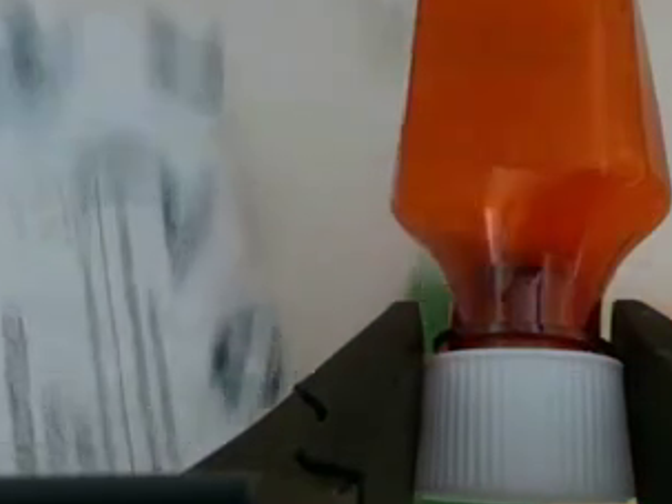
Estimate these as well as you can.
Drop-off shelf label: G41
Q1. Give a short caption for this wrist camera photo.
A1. Bottle between dark gripper fingers

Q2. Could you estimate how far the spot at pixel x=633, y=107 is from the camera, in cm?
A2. 9.0

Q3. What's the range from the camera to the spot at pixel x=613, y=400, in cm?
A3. 8.6

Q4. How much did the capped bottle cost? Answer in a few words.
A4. Can't tell from the photo

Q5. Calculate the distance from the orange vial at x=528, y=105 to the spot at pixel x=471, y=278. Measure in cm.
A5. 2.4

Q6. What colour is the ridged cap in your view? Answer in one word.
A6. White

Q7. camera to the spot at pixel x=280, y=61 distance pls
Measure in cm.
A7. 21.4

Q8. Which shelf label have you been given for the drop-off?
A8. The drop-off shelf label is G41.

